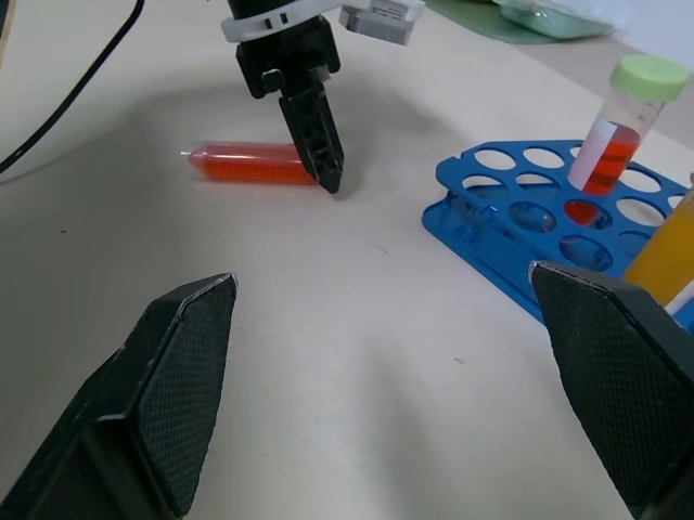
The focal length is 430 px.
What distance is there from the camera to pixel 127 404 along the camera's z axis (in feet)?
0.183

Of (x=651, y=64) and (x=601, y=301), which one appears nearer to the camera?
(x=601, y=301)

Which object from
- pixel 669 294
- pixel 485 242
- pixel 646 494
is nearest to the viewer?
pixel 646 494

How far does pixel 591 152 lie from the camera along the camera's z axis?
256 mm

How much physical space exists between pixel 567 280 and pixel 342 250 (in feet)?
0.629

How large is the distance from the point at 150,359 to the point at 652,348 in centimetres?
7.4

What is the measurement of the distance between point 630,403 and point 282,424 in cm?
15.3

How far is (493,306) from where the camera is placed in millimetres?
251

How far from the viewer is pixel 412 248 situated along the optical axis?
0.280 metres

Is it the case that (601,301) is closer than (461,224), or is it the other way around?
(601,301)

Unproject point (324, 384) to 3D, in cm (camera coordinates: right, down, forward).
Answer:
(-0.8, 6.1, 20.7)

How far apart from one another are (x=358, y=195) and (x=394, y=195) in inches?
1.05

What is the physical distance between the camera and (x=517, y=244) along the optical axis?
24.3 cm

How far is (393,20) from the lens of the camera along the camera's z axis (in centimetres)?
26.3

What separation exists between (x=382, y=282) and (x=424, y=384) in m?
0.069

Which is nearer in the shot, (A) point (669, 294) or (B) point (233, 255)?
(A) point (669, 294)

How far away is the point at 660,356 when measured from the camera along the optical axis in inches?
2.41

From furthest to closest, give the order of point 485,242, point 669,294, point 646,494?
point 485,242
point 669,294
point 646,494

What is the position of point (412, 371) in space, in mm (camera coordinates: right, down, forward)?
(36, 57, 215)

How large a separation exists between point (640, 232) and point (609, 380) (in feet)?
0.715

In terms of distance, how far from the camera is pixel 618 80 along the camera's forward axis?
0.748 ft

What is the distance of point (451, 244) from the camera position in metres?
0.281

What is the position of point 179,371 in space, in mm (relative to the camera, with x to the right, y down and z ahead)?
(-26, 18, 68)
